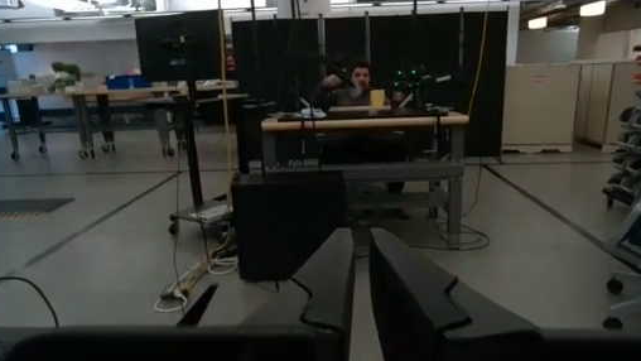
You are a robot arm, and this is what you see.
Let me know whether the desk at x=366, y=123 is farther from the camera than 3.6 feet.
1. Yes
2. No
Answer: 1
What is the Euclidean distance between the desk at x=366, y=123 and the spot at pixel x=499, y=278?
1. 4 feet
2. 2 feet
Answer: 1
How far is the spot at pixel x=129, y=255 away from the spot at pixel x=251, y=54?
1. 13 feet
2. 2 feet
3. 4 feet
4. 7 feet
Answer: 4
Between the spot at pixel x=578, y=229 and the spot at pixel x=499, y=278, what's closest to the camera?
1. the spot at pixel x=499, y=278
2. the spot at pixel x=578, y=229
Answer: 1
Give the depth of the spot at pixel x=288, y=230 relative to the camera.
1. 4 feet
2. 7 feet
Answer: 2
Checking: how far is the spot at pixel x=59, y=109 from my camera right now?
1. 18 feet
2. 9 feet
Answer: 1
Between the spot at pixel x=51, y=269 and the spot at pixel x=578, y=229, what's the distance?
1. 6 feet
2. 11 feet
Answer: 2
